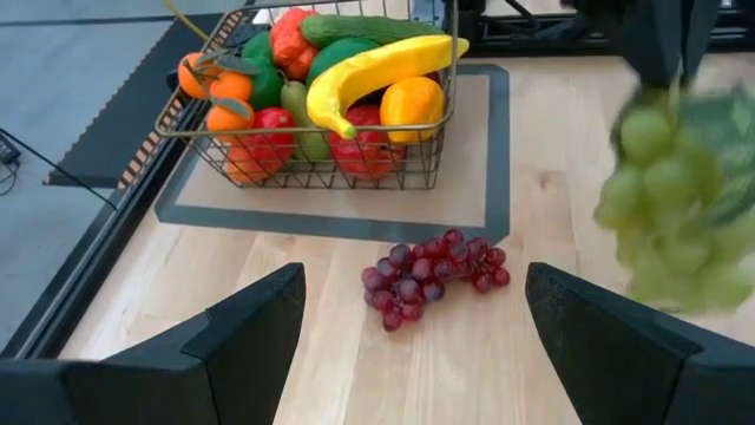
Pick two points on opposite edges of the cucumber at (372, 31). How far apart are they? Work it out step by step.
Real size ≈ 14.8 cm
Edge pixels: (302, 31), (442, 31)
Apparent size = 442 − 302 = 140 px
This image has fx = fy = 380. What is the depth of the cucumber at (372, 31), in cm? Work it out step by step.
Distance from the camera = focal length × real size / apparent size = 380 × 14.8 / 140 = 40.2 cm
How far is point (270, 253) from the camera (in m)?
0.41
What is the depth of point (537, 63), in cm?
51.2
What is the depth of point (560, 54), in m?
0.51
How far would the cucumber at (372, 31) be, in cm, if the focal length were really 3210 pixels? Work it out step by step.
Distance from the camera = focal length × real size / apparent size = 3210 × 14.8 / 140 = 339.3 cm
